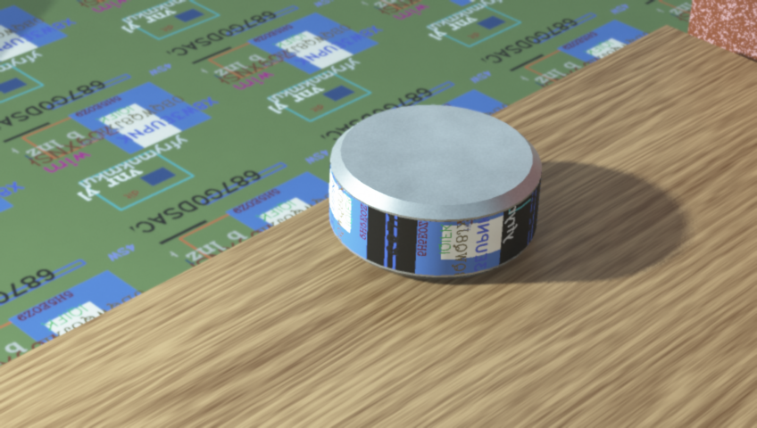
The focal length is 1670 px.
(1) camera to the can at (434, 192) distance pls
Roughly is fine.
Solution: 0.6 m
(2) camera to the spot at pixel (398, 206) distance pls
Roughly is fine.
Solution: 0.6 m
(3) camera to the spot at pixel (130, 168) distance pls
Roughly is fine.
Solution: 2.1 m
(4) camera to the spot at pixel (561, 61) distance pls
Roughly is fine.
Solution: 2.3 m
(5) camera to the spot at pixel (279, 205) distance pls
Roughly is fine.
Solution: 2.0 m
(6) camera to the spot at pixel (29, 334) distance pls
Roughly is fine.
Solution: 1.8 m
